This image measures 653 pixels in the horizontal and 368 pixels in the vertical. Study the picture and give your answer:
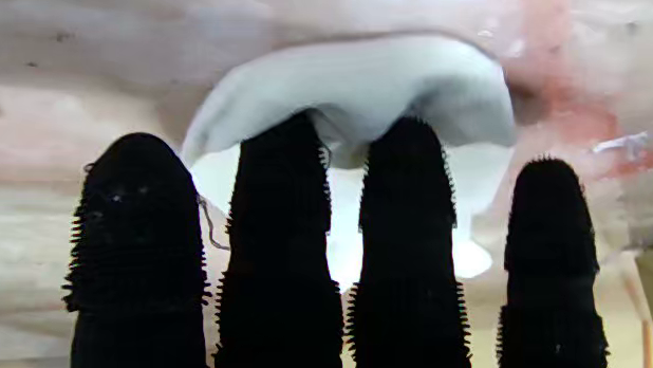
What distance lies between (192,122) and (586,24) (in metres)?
0.085

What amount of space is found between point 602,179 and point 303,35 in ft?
0.395

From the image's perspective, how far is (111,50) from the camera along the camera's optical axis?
0.363ft

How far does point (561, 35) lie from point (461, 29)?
0.80 inches

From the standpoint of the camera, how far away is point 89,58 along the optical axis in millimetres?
113

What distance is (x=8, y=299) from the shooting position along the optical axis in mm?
286

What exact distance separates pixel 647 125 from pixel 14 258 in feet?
0.710

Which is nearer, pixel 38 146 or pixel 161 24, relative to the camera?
pixel 161 24

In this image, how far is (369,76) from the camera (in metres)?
0.112

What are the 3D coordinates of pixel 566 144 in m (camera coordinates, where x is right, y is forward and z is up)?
(0.066, 0.151, 0.011)

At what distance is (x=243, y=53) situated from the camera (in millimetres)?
112

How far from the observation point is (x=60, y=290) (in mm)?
273

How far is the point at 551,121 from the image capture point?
0.139m

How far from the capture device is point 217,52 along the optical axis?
0.111m

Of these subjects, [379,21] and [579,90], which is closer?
[379,21]

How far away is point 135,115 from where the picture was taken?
0.133 meters

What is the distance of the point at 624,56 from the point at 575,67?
10 mm

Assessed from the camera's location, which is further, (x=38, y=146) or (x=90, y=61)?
(x=38, y=146)

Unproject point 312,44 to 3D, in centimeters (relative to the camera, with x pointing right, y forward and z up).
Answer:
(-0.2, 10.9, 2.6)

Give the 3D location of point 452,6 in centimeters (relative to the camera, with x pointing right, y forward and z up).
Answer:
(2.2, 10.0, 3.1)
